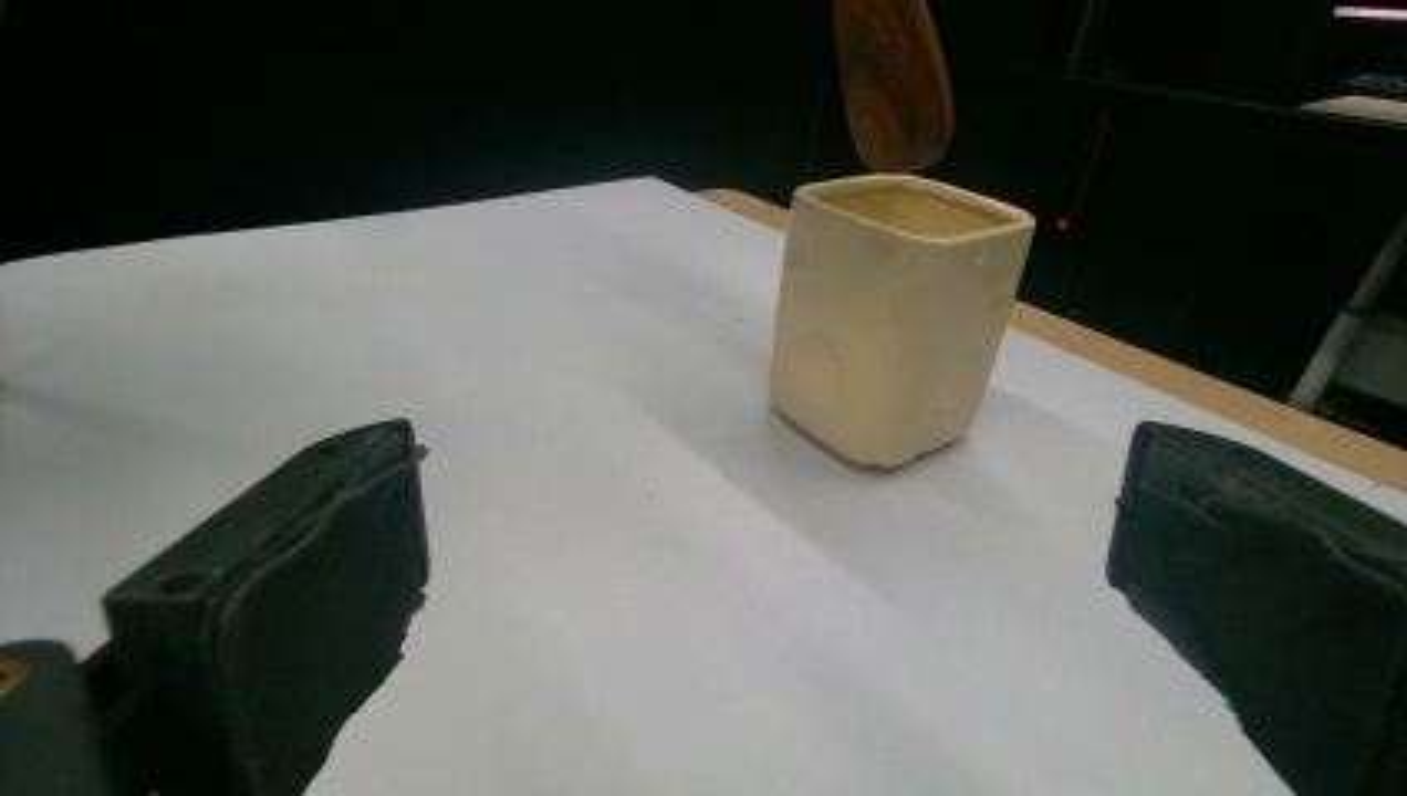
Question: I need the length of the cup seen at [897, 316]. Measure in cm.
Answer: about 13.7 centimeters

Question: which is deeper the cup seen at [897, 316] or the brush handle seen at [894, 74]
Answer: the cup

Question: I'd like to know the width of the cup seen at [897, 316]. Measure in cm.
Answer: about 9.8 centimeters

